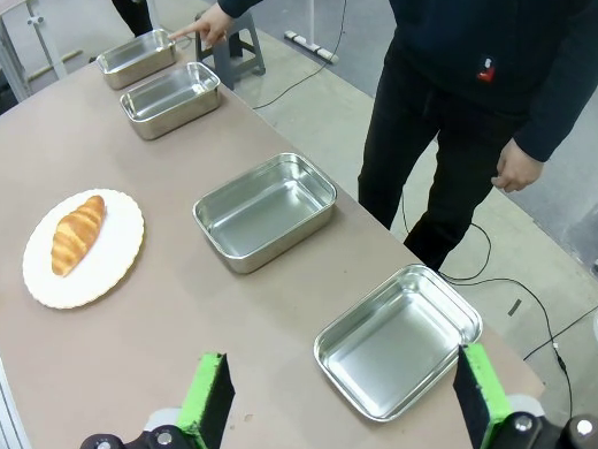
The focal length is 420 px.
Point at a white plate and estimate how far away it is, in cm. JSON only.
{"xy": [115, 250], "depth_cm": 57.6}
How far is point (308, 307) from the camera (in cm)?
53.7
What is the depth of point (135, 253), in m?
0.57
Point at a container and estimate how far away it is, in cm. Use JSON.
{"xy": [396, 342], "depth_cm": 51.0}
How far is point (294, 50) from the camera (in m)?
2.54
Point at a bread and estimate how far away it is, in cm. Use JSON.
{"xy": [76, 233], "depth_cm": 55.4}
